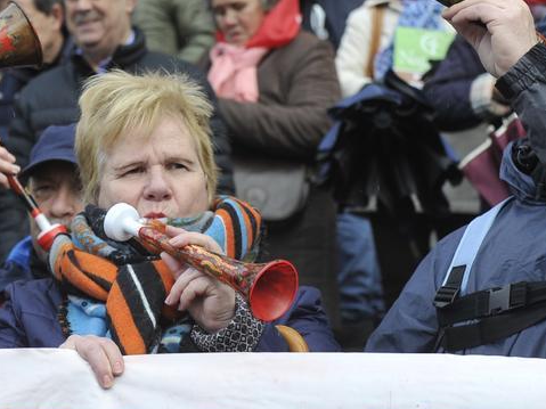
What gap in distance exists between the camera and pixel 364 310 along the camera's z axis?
6.99 m

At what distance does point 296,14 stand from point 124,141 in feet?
9.56

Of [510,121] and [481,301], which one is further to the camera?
[510,121]

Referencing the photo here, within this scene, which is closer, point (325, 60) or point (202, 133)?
point (202, 133)

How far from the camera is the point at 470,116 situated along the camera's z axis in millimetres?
6322

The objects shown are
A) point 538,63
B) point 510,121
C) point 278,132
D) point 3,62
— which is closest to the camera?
point 538,63

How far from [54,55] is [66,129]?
180 cm

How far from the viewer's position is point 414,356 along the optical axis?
3577 mm

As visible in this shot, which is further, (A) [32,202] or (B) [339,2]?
(B) [339,2]

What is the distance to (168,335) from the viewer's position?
395cm

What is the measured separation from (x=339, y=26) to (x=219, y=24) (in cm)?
96

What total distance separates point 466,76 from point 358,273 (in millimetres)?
1027

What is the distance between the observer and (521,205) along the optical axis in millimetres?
3840

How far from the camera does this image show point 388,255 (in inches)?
274

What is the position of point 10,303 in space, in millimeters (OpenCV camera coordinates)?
(-615, 233, 4211)

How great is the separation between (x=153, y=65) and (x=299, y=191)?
0.80m

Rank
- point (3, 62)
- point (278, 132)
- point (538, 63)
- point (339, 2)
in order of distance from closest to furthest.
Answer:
1. point (538, 63)
2. point (3, 62)
3. point (278, 132)
4. point (339, 2)

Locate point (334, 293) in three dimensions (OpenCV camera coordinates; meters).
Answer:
(0.23, 0.33, 6.78)

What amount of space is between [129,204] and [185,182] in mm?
142

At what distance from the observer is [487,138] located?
22.5 ft

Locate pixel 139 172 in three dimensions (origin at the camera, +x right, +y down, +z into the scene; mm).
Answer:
(-311, -75, 4204)

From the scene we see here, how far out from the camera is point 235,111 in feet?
21.7

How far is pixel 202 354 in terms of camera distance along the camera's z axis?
368 centimetres
